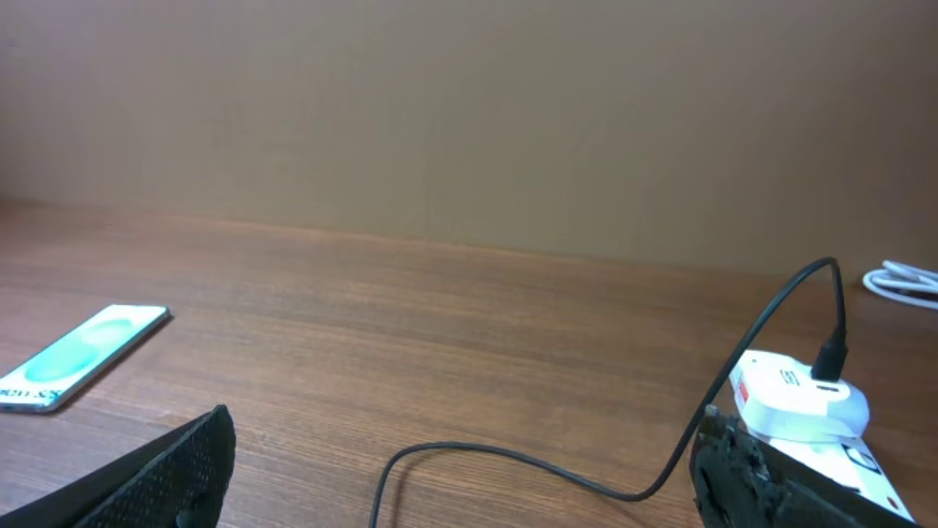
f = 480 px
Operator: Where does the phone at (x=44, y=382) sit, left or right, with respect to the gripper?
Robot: Left
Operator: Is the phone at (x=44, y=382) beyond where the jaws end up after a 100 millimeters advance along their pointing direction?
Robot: Yes
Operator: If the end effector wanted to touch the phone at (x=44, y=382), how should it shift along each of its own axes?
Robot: Left 338 millimeters / down 172 millimeters / forward 229 millimeters
